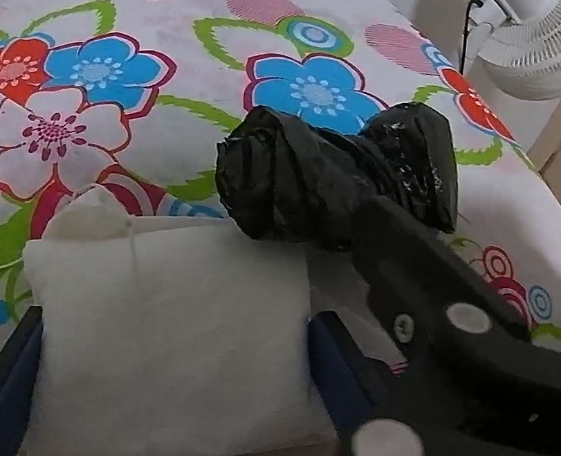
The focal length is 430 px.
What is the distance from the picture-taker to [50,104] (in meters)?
0.172

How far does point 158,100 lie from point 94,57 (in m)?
0.054

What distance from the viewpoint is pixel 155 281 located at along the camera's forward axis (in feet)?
0.351

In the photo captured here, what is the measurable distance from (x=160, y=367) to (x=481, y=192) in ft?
0.551

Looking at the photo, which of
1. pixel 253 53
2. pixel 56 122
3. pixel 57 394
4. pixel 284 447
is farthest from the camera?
pixel 253 53

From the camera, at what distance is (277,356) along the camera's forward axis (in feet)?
0.358

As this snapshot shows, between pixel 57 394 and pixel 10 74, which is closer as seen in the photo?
pixel 57 394

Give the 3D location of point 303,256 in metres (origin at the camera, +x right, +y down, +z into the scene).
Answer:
(0.007, 0.008, 0.123)

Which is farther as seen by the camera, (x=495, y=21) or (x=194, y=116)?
(x=495, y=21)

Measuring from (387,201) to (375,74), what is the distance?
0.162 m

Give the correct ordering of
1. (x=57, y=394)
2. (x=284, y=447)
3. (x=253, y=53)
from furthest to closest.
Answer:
(x=253, y=53)
(x=284, y=447)
(x=57, y=394)

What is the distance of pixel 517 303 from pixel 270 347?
0.378 feet

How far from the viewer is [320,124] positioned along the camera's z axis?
196 millimetres

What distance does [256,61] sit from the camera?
21.8 centimetres

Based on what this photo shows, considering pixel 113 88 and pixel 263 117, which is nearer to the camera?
pixel 263 117

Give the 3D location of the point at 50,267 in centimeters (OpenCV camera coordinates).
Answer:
(-6.2, 1.2, 10.3)

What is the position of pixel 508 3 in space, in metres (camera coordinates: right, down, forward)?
(0.349, -0.304, 0.489)

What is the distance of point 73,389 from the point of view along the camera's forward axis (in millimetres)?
91

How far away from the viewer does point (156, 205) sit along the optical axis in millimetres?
151

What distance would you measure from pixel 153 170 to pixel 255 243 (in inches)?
2.52

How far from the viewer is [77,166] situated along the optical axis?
0.504 feet

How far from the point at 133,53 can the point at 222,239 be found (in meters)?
0.144

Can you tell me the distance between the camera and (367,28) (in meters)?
0.272
